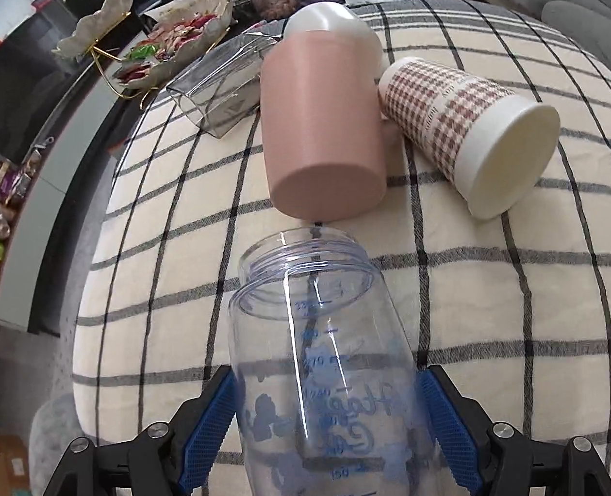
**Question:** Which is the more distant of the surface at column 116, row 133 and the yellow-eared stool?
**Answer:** not visible

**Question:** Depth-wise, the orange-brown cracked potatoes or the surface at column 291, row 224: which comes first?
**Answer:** no orange-brown cracked potatoes in view

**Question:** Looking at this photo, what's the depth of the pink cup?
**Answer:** ~13.0 cm

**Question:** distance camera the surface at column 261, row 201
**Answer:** ~19.4 cm

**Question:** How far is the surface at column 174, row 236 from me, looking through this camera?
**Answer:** ~20.8 cm

